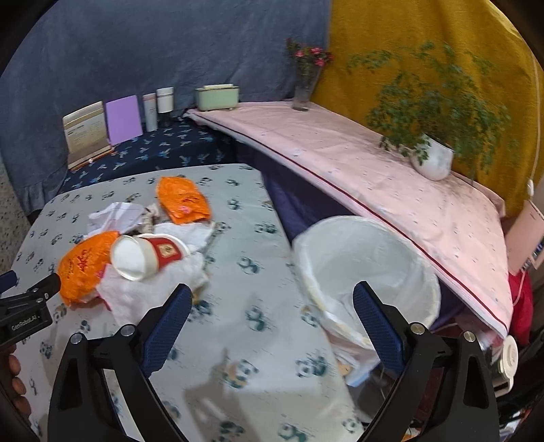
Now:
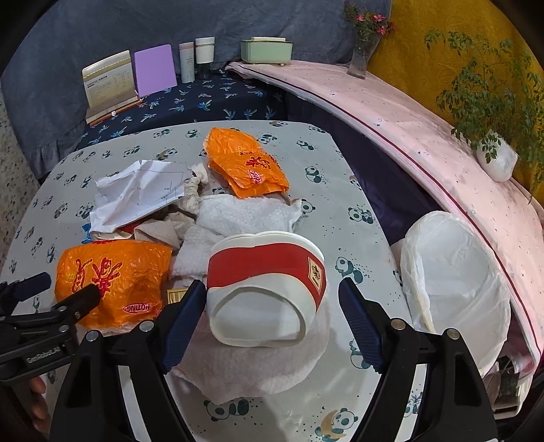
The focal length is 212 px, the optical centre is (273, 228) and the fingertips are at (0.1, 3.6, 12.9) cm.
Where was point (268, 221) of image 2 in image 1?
[191, 236]
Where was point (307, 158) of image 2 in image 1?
[231, 192]
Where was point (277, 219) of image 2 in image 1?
[196, 234]
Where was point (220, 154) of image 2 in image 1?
[166, 196]
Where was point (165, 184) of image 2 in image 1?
[130, 217]
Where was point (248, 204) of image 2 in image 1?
[182, 228]
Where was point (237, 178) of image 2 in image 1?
[174, 211]
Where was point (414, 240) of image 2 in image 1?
[302, 239]
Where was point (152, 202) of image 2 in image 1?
[123, 228]
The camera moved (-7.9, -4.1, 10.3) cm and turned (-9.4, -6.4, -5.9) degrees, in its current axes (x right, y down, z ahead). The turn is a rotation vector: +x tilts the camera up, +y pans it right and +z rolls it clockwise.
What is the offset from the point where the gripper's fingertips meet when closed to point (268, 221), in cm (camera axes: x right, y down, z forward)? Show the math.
In image 1: (191, 236)
Lens distortion: too large to triangulate
Depth by eye ≈ 20.1 cm
Right of the camera = (x - centre x) × depth / focal length = (268 - 273) × 20.1 / 212 = -0.5 cm
Down from the camera = (y - centre y) × depth / focal length = (221 - 228) × 20.1 / 212 = -0.7 cm
From the fingertips = (right, down, depth) - fingertips = (-0.5, -0.7, 20.1) - (0.1, 3.6, 12.9) = (-0.6, -4.3, 7.2) cm
If I closed now, would that point be between the fingertips? no
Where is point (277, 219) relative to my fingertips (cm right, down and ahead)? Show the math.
In image 1: (196, 234)
Lens distortion: too large to triangulate
Depth by eye ≈ 20.1 cm
Right of the camera = (x - centre x) × depth / focal length = (277 - 273) × 20.1 / 212 = 0.4 cm
Down from the camera = (y - centre y) × depth / focal length = (219 - 228) × 20.1 / 212 = -0.9 cm
From the fingertips = (right, down, depth) - fingertips = (0.4, -0.9, 20.1) - (0.1, 3.6, 12.9) = (0.3, -4.5, 7.2) cm
If I closed now, would that point be between the fingertips? no
